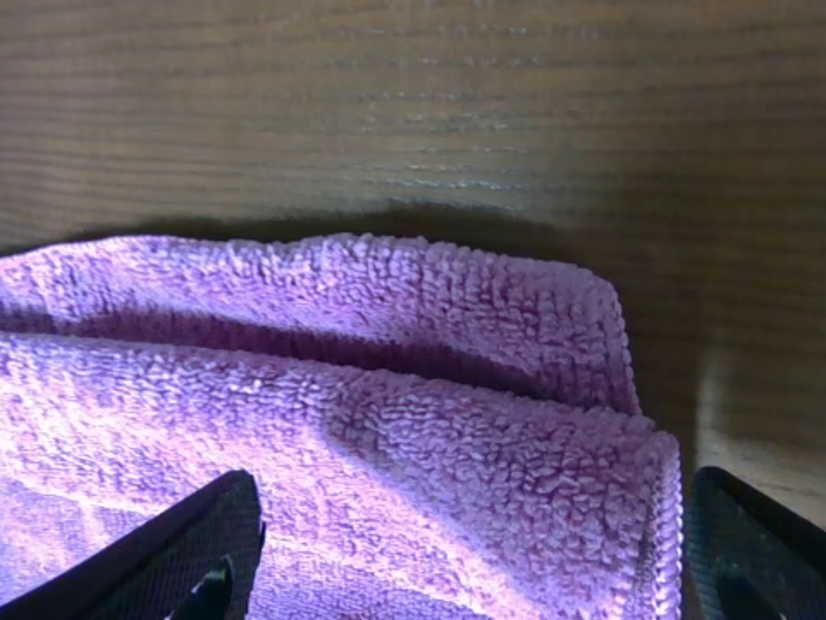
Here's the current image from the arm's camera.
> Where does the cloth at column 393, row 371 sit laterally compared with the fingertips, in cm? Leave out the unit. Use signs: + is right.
-1.6
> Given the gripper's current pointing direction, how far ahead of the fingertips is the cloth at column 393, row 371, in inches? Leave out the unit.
1.4
